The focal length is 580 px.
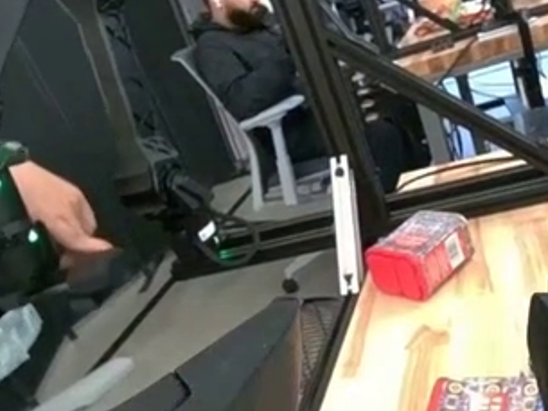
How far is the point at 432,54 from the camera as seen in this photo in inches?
63.23

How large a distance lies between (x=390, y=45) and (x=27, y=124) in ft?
5.745

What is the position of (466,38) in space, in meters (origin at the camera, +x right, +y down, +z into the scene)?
(0.533, -0.464, 1.571)

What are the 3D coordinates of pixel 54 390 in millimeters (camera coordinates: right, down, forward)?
(-850, 735, 2451)

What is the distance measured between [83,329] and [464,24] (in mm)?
2256

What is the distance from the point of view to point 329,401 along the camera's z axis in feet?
1.446

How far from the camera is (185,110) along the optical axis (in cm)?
344.5

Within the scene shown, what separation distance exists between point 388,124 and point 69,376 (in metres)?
1.709

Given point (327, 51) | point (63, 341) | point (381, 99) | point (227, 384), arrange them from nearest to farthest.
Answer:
point (227, 384)
point (327, 51)
point (381, 99)
point (63, 341)

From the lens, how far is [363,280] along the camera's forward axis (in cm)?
59.0

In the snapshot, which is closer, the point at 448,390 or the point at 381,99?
the point at 448,390

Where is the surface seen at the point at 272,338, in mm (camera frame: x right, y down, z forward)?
(0, 20, 88)

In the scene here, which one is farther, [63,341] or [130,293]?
[130,293]

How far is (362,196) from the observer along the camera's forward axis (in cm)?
64.2

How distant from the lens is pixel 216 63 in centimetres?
214.5

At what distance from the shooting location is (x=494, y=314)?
17.64 inches

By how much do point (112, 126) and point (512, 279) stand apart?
0.482 m

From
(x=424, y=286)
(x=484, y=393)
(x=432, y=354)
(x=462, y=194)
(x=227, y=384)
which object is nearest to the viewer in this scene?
(x=227, y=384)

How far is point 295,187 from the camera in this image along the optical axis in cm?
218.4

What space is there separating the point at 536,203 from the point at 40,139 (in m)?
2.601

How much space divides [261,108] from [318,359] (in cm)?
172.9

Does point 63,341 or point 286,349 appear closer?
point 286,349

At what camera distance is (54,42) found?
3.011 metres
